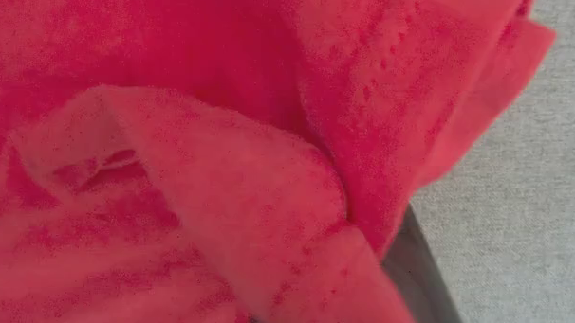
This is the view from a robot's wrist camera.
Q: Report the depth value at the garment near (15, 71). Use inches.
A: 4.6 in
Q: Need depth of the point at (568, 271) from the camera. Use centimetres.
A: 17.2 cm
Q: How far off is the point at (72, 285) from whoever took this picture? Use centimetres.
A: 13.5 cm
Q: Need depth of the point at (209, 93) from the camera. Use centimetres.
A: 11.7 cm
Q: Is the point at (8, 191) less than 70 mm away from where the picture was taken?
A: no
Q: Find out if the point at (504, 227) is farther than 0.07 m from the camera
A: yes
